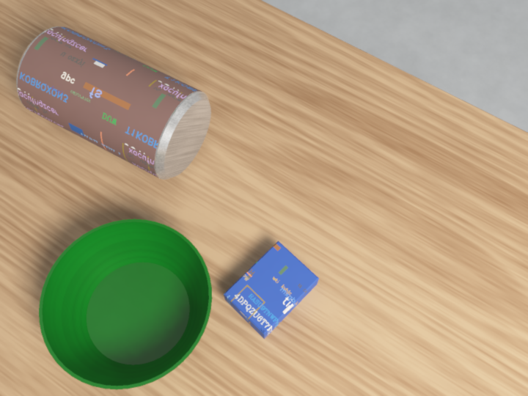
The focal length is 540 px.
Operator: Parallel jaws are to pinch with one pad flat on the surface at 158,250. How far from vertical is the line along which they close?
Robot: 61°
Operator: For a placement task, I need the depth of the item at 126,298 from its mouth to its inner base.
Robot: 3.4 centimetres
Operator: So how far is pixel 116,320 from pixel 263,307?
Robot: 9.6 centimetres
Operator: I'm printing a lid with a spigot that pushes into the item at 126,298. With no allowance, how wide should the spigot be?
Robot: 9.8 centimetres
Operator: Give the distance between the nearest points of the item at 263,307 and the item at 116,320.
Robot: 1.2 centimetres
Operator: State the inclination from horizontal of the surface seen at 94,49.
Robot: 29°
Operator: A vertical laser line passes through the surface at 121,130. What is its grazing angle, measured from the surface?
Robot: 40°
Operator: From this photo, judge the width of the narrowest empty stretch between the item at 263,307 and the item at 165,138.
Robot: 8.4 centimetres
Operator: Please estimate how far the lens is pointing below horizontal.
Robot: 66°
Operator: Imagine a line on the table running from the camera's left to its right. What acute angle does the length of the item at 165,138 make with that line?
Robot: 29°
